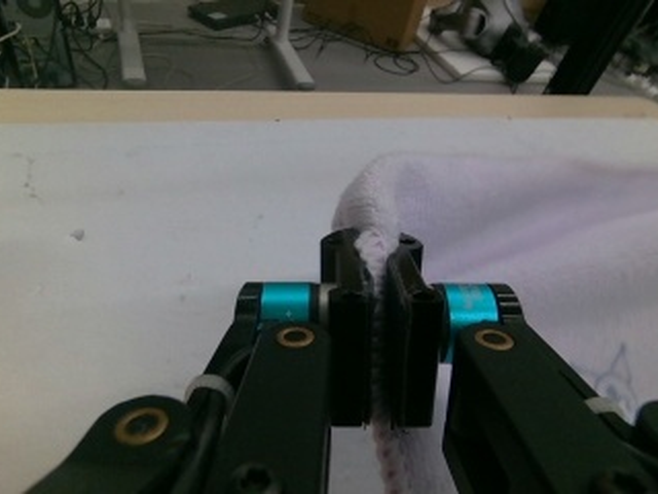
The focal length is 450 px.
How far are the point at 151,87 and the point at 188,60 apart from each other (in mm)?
258

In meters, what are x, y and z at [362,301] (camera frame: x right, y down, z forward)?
(0.006, 0.010, 0.079)

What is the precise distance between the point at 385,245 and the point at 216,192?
0.16m

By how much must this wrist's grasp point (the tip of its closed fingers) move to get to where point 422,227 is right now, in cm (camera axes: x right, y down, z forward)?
(2.6, -1.5, 5.0)

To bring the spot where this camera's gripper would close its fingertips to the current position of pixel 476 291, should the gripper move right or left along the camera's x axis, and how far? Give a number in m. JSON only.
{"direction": "right", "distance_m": 0.020}

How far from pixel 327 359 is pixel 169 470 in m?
0.03

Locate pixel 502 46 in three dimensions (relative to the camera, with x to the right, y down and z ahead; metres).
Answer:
(0.842, -0.972, 2.163)

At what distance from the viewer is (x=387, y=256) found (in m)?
0.10

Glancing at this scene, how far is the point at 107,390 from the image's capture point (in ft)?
0.51

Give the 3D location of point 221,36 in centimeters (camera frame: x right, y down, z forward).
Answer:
(-46.0, -89.9, 189.0)

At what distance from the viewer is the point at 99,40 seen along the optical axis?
63.23 inches

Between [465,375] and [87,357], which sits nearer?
[465,375]

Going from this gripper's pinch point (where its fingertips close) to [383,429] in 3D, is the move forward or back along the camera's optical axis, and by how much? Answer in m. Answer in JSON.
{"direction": "back", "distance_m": 0.026}

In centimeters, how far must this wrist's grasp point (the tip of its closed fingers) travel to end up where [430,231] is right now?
6.0

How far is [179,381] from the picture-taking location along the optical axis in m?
0.16

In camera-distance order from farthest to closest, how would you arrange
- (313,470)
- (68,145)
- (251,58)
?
(251,58) → (68,145) → (313,470)

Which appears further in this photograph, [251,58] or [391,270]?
[251,58]

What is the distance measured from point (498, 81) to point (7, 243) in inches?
89.82

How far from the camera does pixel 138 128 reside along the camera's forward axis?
262 mm

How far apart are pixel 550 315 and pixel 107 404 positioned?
156mm

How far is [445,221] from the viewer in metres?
0.17

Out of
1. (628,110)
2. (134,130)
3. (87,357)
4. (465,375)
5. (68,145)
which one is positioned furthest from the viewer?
(628,110)

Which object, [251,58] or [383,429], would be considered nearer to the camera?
[383,429]

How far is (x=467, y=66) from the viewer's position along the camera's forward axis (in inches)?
83.55

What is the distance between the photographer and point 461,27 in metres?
2.23

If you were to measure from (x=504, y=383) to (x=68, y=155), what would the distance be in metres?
0.25

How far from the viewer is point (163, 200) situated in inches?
8.84
